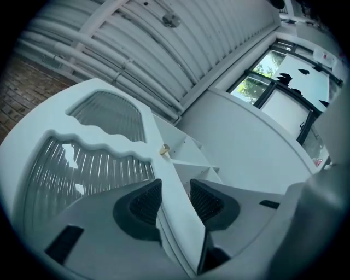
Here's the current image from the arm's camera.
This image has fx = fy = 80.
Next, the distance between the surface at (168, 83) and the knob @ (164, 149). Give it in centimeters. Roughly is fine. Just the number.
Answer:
140
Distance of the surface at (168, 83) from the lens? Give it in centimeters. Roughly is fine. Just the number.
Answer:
122
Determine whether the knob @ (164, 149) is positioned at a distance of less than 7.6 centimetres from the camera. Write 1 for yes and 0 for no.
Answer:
0
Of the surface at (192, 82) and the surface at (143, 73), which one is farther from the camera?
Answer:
surface at (192, 82)
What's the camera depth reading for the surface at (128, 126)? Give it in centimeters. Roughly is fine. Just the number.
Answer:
19
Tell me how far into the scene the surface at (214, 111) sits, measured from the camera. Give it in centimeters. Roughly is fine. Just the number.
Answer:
111
